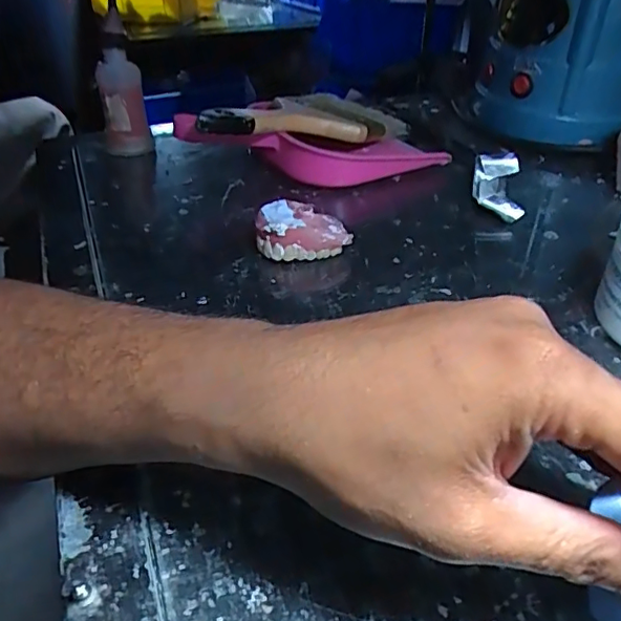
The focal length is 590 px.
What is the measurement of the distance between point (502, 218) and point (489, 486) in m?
0.295

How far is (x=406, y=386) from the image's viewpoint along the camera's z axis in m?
0.154

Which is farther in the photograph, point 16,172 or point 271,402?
point 16,172

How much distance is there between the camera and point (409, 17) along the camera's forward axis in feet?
2.858

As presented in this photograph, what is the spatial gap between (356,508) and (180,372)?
2.68 inches

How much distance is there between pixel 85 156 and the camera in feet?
1.679

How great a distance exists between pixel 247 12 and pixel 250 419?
1.160m

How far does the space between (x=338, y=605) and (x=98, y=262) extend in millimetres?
277

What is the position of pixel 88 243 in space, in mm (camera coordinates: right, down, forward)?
(-150, -45, 396)

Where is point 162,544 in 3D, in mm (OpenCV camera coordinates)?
(-56, 89, 222)

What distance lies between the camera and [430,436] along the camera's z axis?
148 millimetres

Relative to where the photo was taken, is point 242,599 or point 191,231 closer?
point 242,599

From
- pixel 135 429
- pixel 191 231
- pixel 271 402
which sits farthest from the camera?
pixel 191 231

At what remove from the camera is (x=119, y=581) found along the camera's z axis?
21.2 cm

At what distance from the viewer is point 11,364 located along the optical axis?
0.219m

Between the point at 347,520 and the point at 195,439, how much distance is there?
5.2 cm

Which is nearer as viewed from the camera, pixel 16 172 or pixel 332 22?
pixel 332 22

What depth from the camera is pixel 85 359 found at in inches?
8.05

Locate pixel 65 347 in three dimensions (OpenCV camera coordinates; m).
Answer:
(-0.089, 0.013, 0.212)

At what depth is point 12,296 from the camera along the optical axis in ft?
0.810

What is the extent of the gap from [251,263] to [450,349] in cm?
22.9

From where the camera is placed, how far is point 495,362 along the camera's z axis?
0.147 meters

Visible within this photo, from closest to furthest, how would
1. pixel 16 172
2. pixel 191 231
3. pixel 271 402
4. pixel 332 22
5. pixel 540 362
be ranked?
pixel 540 362 < pixel 271 402 < pixel 191 231 < pixel 332 22 < pixel 16 172
